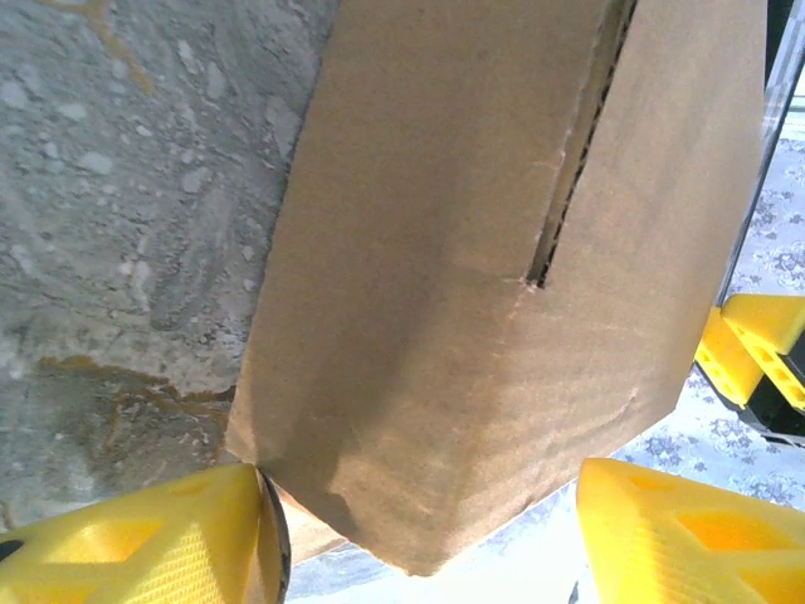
Input: Estimate how far from the lens the cardboard at (x=487, y=141) is. (in millimeters) Use a full sentence.
Output: The camera depth at the cardboard at (x=487, y=141) is 74 millimeters.
Input: State whether the cardboard at (x=487, y=141) appears left or right of the gripper. Use a full sentence.
Output: With respect to the fingers, the cardboard at (x=487, y=141) is located on the right.
Input: Robot, how far up or down in your own frame do you need to shift to line up with the cardboard at (x=487, y=141)? (in millimeters) Use a full sentence.
Output: In the tool frame, the up-or-down offset from the tool line to the cardboard at (x=487, y=141) is 62 millimeters up.
